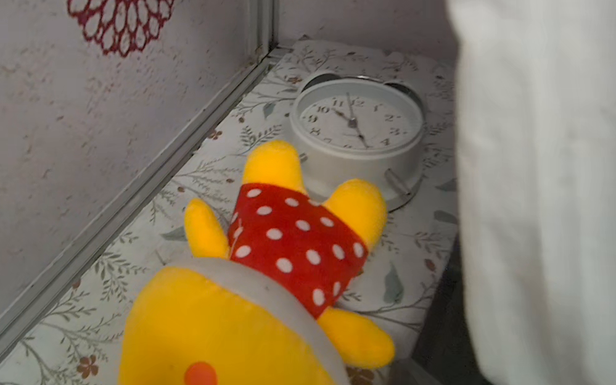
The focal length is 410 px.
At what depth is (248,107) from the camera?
459 millimetres

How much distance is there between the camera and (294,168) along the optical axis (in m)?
0.284

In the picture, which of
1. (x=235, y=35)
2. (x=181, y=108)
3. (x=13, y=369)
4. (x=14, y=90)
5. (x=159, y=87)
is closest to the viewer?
(x=13, y=369)

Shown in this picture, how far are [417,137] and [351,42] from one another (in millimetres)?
287

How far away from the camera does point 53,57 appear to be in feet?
0.940

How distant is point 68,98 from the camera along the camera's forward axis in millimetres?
312

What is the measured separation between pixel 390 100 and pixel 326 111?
2.06 inches

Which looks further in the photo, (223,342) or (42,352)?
(42,352)

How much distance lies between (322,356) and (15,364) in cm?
19.4

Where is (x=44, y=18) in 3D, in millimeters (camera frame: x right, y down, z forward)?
(-199, -124, 268)

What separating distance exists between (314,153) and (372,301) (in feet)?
0.349

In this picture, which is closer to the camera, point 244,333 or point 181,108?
point 244,333

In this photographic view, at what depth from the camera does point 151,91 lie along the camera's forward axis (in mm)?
411

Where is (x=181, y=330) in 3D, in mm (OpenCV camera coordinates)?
(-56, 56, 179)

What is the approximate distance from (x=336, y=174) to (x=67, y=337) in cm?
21.7

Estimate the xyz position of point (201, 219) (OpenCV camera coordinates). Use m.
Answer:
(-0.065, 0.015, 0.246)

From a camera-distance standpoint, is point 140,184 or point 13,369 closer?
point 13,369

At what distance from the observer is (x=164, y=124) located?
44.6cm

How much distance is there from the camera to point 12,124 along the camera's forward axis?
268 millimetres

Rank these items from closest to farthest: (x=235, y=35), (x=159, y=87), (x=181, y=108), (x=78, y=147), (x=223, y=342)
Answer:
1. (x=223, y=342)
2. (x=78, y=147)
3. (x=159, y=87)
4. (x=181, y=108)
5. (x=235, y=35)

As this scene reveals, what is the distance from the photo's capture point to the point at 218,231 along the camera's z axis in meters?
0.246

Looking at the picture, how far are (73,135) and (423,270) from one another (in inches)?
11.64

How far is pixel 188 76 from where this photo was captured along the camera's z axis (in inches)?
18.21
